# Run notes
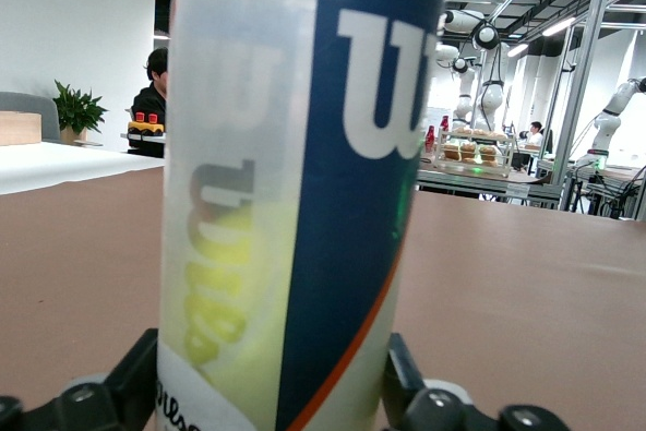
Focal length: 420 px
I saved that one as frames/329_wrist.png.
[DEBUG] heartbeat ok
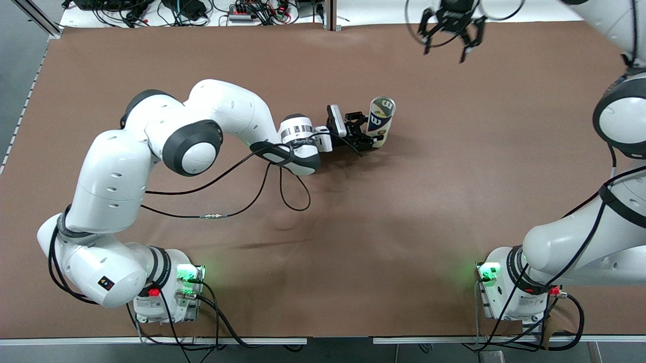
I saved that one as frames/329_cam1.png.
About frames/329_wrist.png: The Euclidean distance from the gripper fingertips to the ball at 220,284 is 76 mm.
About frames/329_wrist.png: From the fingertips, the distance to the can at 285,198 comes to 93 mm.
